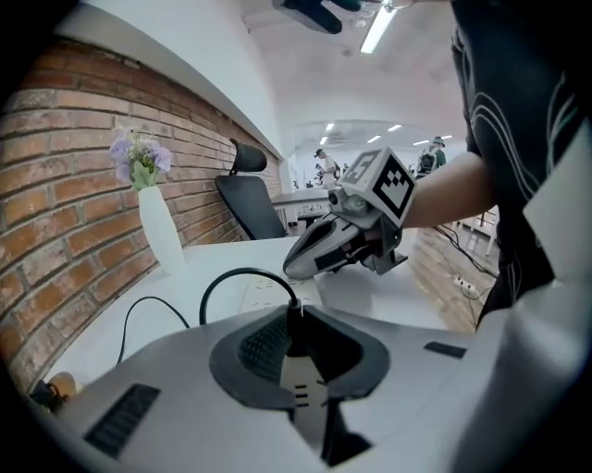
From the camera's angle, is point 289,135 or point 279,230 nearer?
point 279,230

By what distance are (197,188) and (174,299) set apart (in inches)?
20.19

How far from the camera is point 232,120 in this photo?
81.8 cm

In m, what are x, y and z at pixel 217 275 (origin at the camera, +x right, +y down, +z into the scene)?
(-0.162, 0.082, 0.265)

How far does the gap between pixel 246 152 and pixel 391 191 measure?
0.74m

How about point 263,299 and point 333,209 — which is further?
point 333,209

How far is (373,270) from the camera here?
0.19m

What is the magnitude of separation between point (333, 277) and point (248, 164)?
734mm

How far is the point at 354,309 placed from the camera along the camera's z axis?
159 mm

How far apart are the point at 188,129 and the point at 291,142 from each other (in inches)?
98.59

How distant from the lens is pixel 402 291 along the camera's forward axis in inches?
6.57

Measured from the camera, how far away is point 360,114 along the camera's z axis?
2.13 meters

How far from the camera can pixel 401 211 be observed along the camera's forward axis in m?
0.14

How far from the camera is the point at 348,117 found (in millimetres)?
2193

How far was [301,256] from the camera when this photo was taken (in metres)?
0.17

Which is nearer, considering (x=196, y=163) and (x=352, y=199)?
(x=352, y=199)

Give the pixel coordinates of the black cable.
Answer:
(231,274)

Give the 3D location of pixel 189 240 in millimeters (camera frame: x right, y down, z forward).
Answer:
(-417, 17, 471)
